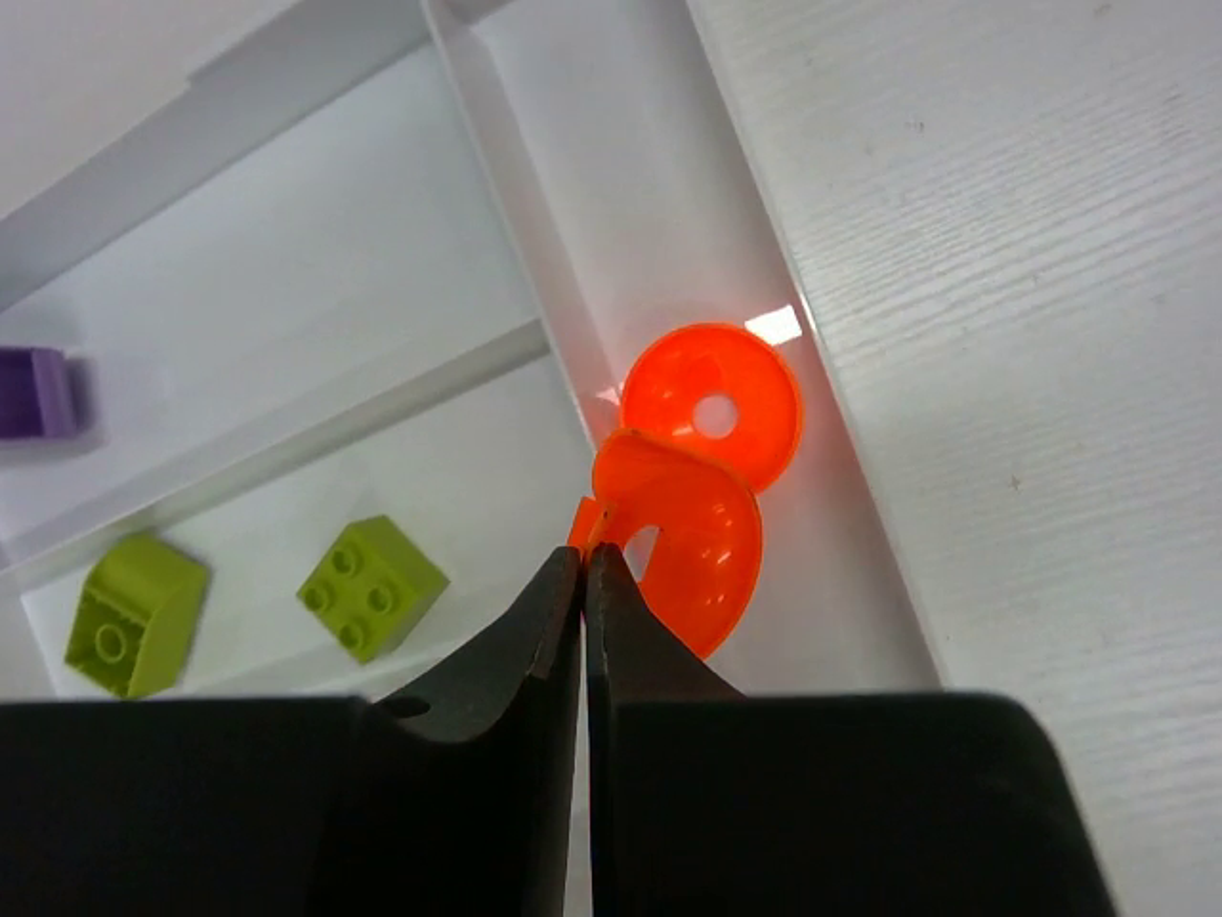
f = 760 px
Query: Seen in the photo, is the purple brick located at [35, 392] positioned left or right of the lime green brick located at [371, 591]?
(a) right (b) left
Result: (b) left
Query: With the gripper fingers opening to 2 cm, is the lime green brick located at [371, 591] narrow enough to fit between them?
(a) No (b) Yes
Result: (a) No
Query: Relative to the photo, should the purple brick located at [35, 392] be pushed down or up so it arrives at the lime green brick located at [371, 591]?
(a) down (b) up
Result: (a) down
